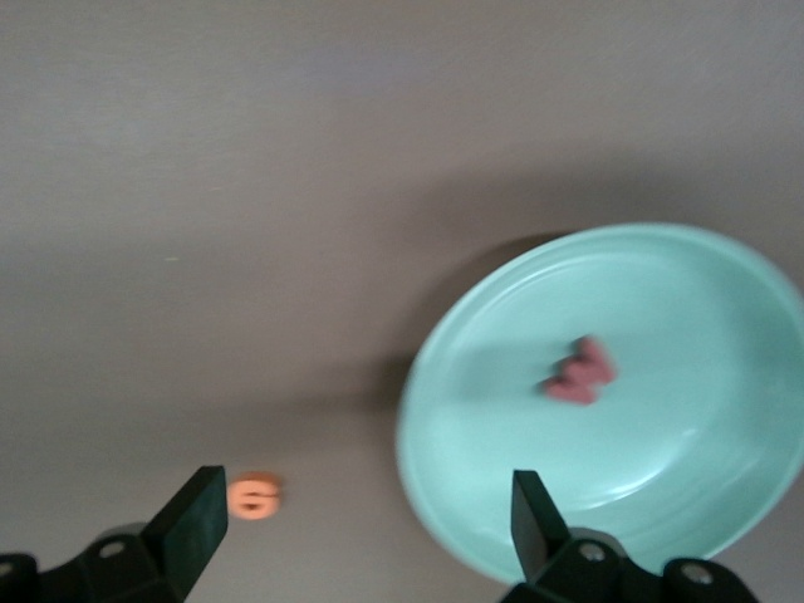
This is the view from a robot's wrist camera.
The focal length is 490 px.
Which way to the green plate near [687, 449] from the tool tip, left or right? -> right
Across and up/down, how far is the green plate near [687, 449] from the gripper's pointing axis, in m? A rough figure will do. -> right 0.16m / down 0.03m
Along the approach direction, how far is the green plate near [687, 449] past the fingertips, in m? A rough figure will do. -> 0.09m
